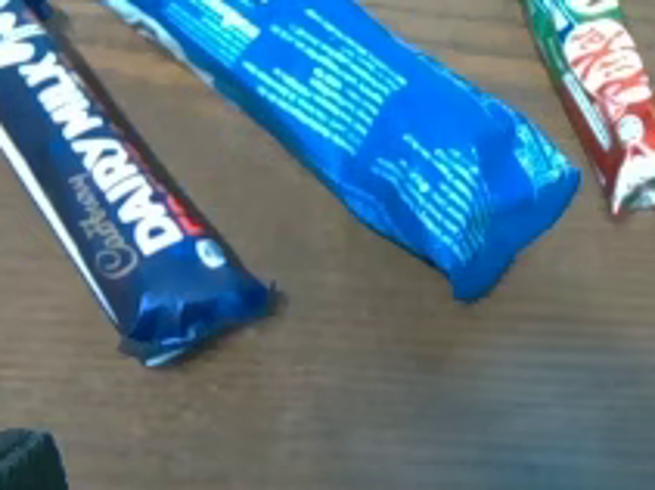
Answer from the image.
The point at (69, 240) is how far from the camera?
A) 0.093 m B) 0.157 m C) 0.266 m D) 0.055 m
C
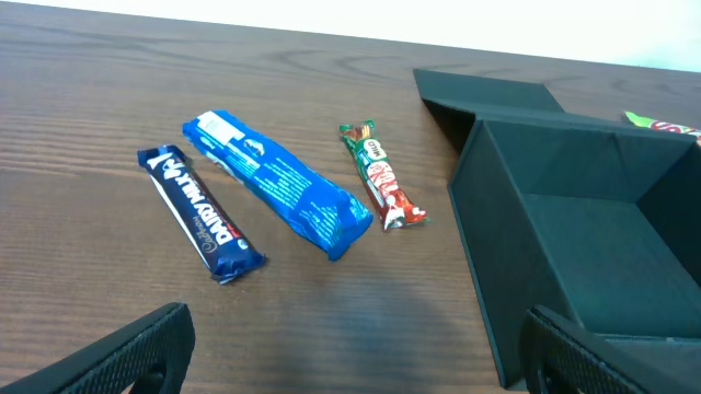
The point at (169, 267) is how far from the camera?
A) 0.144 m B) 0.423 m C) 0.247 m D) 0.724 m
C
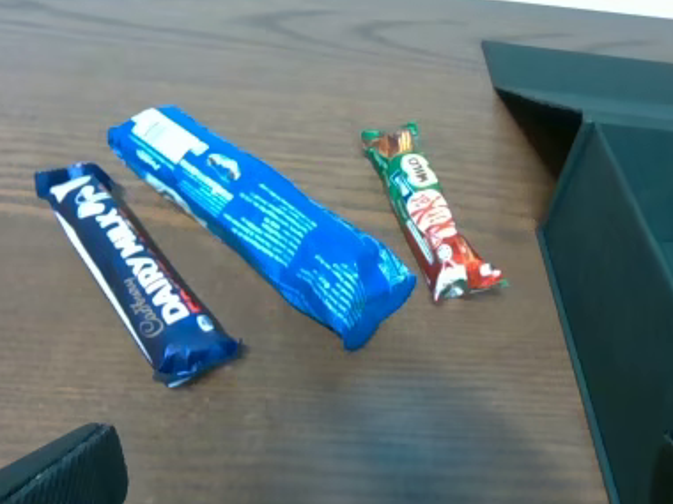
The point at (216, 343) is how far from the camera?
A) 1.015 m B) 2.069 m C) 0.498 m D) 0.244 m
D
